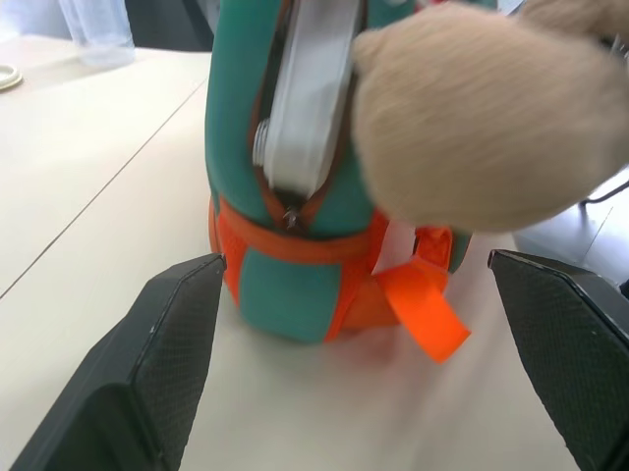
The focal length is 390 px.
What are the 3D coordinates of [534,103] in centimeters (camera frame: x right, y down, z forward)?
(5.7, -3.4, 9.9)

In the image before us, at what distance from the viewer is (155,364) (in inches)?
2.44

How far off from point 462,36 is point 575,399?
0.290ft

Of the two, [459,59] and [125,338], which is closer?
[125,338]

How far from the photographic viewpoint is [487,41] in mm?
100

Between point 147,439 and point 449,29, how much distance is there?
11.5cm

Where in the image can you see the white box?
(313,88)

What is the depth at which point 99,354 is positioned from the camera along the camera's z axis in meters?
0.060

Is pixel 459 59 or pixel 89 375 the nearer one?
pixel 89 375

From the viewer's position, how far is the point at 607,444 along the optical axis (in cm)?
6.2

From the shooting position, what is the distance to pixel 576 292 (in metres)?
0.070

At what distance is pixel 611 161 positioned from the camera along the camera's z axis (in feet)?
0.355

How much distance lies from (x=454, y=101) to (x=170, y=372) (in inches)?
3.53

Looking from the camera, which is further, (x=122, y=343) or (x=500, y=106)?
(x=500, y=106)

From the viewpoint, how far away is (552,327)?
7.5 centimetres

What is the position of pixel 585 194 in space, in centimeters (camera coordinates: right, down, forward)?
(7.6, -1.2, 10.7)

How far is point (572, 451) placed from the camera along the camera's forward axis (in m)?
0.071

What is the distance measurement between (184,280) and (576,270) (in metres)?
0.078
